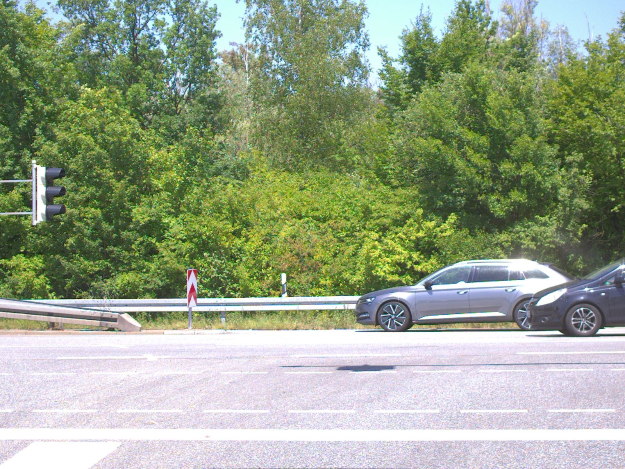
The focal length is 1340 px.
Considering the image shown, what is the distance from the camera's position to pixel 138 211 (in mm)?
36209

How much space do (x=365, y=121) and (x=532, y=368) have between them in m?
30.8

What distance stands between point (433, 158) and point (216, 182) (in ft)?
23.4

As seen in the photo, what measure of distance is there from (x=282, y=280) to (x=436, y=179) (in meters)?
4.70

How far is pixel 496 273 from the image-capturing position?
28178 mm

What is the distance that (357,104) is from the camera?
150 feet

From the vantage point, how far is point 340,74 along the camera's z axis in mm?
42493

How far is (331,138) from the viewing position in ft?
150

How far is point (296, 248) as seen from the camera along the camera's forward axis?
3450cm

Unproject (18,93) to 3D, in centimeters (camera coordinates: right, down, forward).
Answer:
(-819, -390, 3727)

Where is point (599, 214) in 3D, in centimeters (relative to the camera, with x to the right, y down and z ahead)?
(697, -48, 3252)

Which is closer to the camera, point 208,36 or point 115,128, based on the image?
point 115,128

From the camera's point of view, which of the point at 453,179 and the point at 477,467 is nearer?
the point at 477,467

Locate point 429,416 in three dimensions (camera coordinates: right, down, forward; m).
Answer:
(0.92, 1.43, 10.61)

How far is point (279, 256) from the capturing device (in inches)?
1393

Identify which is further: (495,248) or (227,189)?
(227,189)

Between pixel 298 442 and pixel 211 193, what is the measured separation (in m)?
26.6

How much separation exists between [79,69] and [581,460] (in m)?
35.1

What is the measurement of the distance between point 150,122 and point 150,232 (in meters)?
4.14

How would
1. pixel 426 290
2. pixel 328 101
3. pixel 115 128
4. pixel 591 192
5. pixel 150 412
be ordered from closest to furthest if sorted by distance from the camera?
pixel 150 412, pixel 426 290, pixel 591 192, pixel 115 128, pixel 328 101

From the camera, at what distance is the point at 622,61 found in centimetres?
3462

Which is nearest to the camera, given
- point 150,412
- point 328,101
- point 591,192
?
point 150,412

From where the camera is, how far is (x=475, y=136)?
33.3 meters
